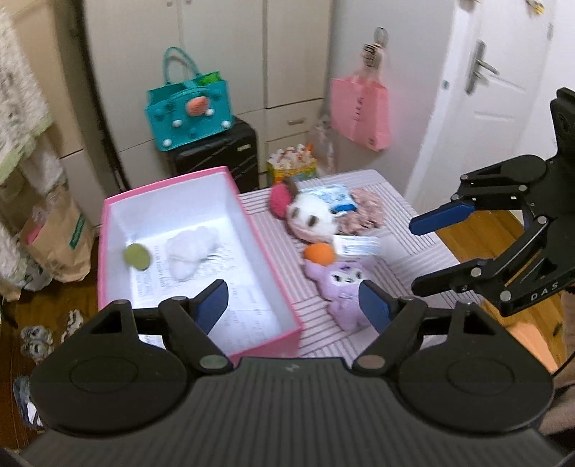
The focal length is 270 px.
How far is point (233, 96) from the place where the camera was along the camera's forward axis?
1063mm

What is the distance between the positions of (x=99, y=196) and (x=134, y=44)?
29.84 inches

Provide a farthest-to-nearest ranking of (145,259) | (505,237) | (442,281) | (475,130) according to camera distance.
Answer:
(505,237), (475,130), (145,259), (442,281)

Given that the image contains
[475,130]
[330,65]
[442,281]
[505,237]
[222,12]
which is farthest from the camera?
[505,237]

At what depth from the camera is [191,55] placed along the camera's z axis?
84.3cm

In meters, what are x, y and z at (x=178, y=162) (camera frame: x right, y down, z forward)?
(-0.401, -0.214, 0.893)

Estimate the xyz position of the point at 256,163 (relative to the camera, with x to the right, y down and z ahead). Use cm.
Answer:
(-14.1, -24.6, 111.1)

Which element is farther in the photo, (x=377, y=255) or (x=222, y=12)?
(x=222, y=12)

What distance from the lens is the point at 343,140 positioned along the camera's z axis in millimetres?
1310

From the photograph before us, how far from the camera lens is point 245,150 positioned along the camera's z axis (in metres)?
1.03

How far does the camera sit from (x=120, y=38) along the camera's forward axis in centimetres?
63.9

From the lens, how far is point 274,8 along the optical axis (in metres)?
0.86

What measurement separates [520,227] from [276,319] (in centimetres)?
182.5

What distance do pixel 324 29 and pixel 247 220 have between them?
3.821 feet

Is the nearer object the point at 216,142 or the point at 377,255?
the point at 377,255

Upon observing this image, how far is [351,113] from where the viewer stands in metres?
1.08

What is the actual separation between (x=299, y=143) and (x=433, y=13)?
39.50 inches

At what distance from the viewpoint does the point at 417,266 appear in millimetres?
427

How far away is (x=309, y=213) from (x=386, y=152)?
815mm

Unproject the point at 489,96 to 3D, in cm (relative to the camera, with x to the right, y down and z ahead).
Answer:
(84.7, -53.4, 80.8)

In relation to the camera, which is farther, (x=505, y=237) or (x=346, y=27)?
(x=505, y=237)

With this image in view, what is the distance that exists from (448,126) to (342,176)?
2.004ft

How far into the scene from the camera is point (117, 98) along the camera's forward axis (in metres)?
0.78
